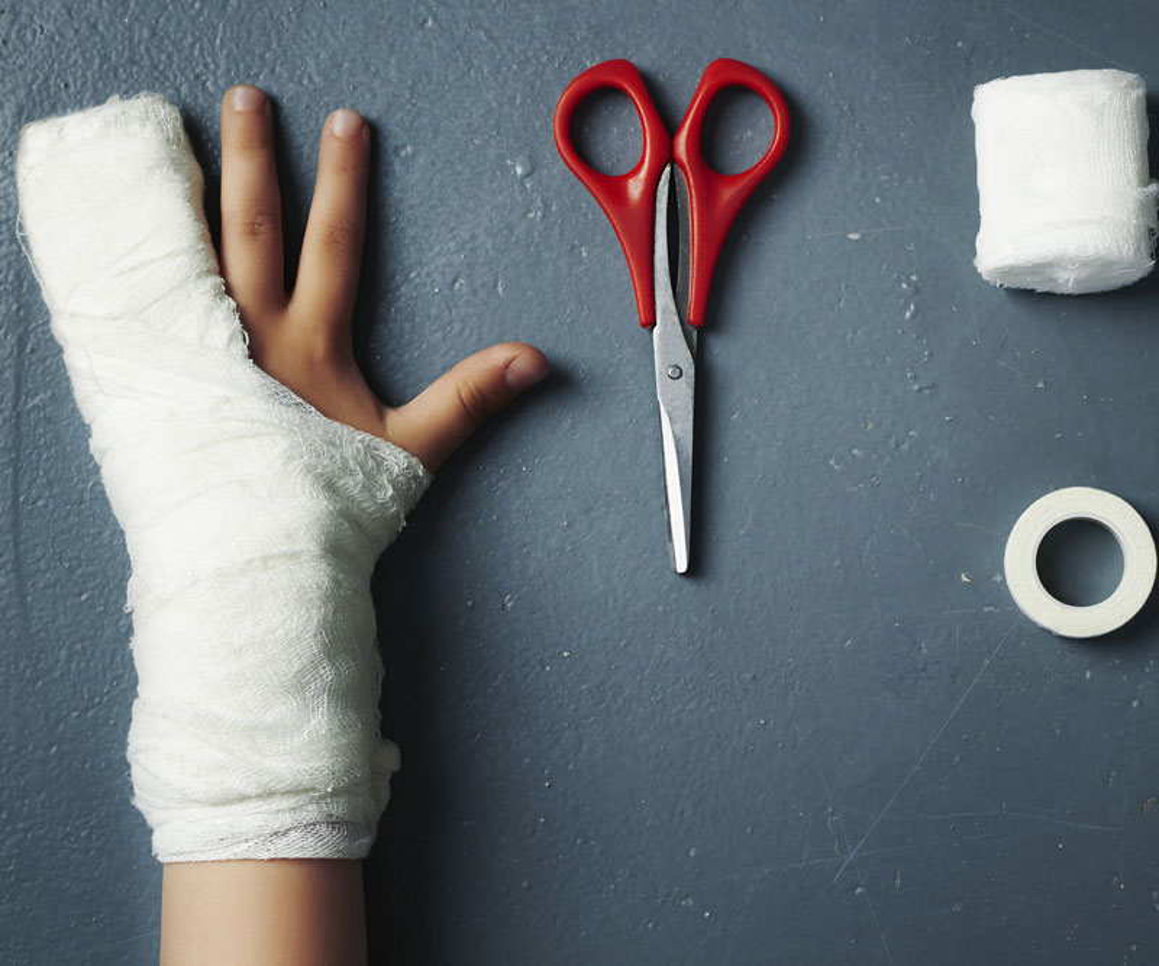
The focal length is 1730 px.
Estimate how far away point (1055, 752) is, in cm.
46.5
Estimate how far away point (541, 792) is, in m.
0.461
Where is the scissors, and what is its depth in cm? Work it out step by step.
Pixel: (651, 241)
Endpoints: (629, 63), (681, 571)
Size in pixels = √((681 - 629)² + (571 - 63)²) = 511 px
True size ≈ 13.5 cm
Distance from the camera = focal length · true size / size in pixels = 1730 · 13.5 / 511 = 45.7 cm
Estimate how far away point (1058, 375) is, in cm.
46.9
